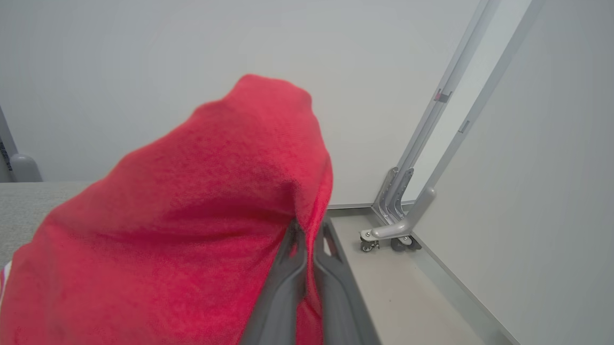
Judging by eye, the frame leg located at (392,233) is 77 cm from the camera.
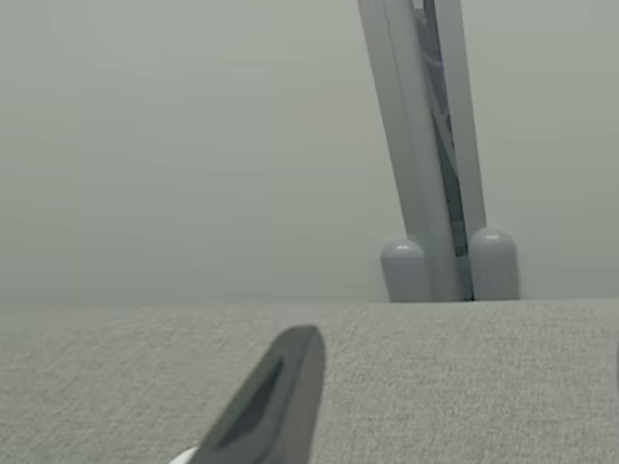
Judging by eye, the point at (539,452) is 21 cm from the camera.
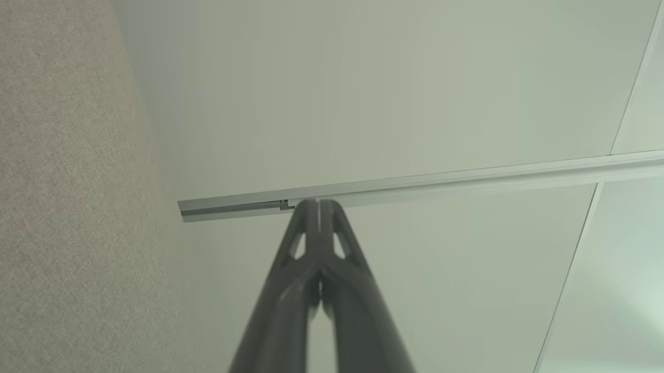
Judging by eye, the metal strip located at (483,176) is 88 cm from the camera.
